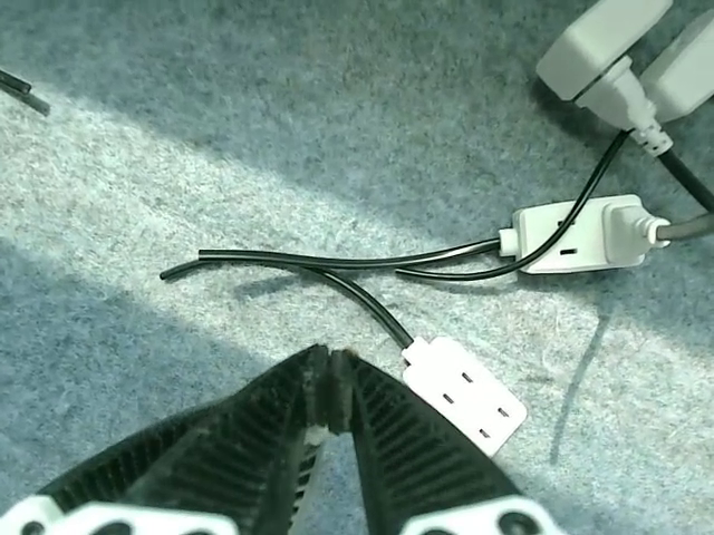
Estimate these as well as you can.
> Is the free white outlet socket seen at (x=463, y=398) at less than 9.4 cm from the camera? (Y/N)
N
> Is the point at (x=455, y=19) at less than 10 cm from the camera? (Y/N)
N
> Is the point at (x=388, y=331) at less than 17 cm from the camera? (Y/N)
N
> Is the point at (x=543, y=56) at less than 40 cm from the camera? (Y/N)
Y
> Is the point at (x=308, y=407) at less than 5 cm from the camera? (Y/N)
N
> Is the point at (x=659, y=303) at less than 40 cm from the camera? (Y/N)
Y
